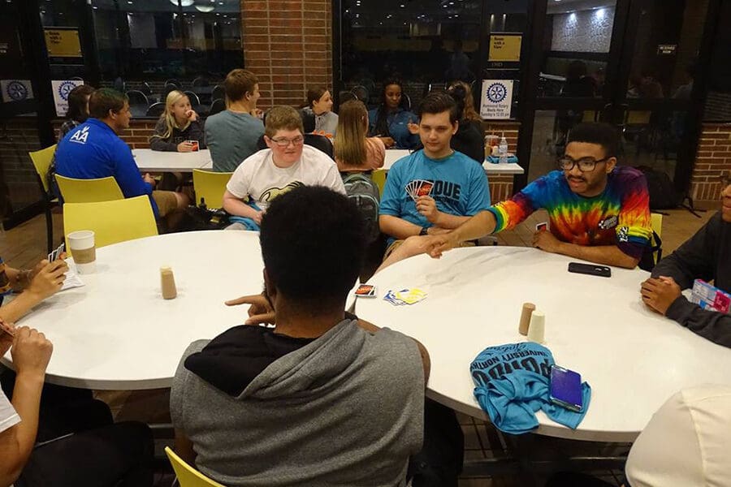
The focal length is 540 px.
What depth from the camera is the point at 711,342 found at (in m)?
1.61

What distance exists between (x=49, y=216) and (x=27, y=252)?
0.52m

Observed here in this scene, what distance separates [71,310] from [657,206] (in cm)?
564

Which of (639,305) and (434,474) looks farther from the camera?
(639,305)

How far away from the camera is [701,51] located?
549cm

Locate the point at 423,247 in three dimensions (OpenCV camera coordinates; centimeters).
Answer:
(26, 2, 238)

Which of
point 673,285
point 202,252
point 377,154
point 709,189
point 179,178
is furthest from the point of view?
point 709,189

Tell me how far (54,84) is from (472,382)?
18.5 feet

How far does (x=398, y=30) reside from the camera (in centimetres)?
566

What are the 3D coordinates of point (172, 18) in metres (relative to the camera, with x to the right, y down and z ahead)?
(-2.00, -2.34, 5.56)

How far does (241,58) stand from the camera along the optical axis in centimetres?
559

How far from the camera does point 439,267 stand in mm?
2180

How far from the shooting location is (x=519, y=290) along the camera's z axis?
198 centimetres

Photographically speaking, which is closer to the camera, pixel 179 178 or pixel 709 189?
pixel 179 178

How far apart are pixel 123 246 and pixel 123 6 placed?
420cm

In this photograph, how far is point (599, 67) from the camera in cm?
557

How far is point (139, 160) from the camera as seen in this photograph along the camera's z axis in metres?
4.25

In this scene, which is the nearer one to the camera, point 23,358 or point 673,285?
point 23,358

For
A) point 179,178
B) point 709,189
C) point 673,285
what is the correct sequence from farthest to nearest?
point 709,189
point 179,178
point 673,285

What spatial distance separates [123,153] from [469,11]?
3777mm

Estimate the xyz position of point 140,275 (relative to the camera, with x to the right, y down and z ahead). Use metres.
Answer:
(-0.87, 0.12, 2.08)

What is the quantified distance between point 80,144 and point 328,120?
7.69 ft

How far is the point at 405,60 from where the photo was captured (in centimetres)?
577
